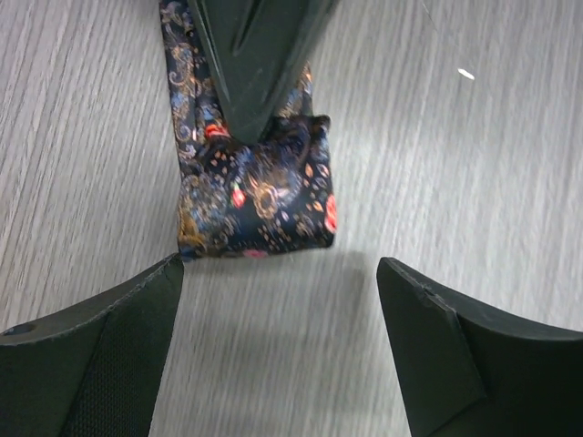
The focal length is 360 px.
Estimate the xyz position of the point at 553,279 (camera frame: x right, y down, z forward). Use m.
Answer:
(0.129, 0.029, 0.175)

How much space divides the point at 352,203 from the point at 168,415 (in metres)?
0.122

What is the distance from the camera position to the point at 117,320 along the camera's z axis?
0.295ft

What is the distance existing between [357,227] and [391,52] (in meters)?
0.087

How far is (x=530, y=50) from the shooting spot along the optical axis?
0.182 m

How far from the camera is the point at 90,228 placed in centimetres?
15.1

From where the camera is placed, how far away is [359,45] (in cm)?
17.1

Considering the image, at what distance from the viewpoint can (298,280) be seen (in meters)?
0.160

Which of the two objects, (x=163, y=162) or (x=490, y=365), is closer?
(x=490, y=365)

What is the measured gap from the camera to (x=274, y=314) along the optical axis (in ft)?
0.517

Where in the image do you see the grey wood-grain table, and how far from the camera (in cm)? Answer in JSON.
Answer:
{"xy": [456, 181], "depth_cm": 17.2}

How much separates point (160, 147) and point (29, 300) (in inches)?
3.29

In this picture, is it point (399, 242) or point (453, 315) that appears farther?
point (399, 242)

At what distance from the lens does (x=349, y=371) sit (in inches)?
6.29

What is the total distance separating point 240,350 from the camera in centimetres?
15.5

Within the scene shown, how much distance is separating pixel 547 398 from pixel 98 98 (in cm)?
17.9

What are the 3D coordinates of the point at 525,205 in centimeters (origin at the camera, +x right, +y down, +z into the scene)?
(11.6, -0.8, 17.6)
